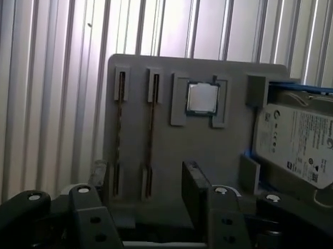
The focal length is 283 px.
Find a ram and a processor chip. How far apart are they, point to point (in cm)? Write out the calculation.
Ram: pixel (121, 110), depth ≈ 31.7 cm
Processor chip: pixel (203, 98), depth ≈ 31.0 cm
Difference across the image ≈ 9.1 cm
Depth difference = 31.7 − 31.0 = 0.7 cm
Total distance = √(difference across the image² + depth difference²) = √(9.1² + 0.7²) = 9.1 cm
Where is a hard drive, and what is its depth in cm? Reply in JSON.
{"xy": [296, 138], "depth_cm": 25.1}
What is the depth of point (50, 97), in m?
0.324
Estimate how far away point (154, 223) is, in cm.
32.0
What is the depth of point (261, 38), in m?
0.327
